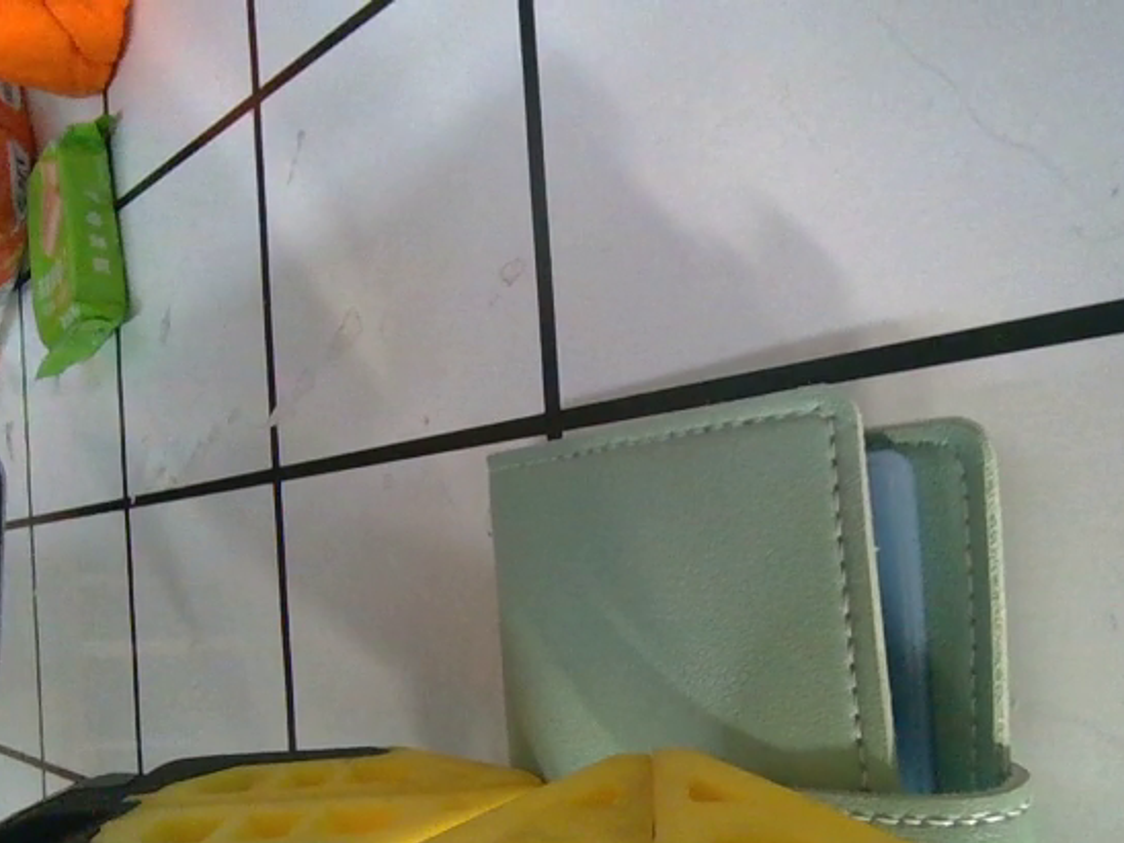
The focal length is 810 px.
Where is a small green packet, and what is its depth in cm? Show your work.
Location: (81, 288)
Opposite edges: (68, 128), (84, 359)
Span in the image = √((84 - 68)² + (359 - 128)²) = 232 px
True span ≈ 7.4 cm
Depth = focal length × true span / span in the image = 810 × 7.4 / 232 = 25.8 cm
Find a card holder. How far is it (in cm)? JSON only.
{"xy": [690, 585], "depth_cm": 10.3}
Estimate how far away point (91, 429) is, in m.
0.288
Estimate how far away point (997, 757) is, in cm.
9.1
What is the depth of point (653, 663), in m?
0.106
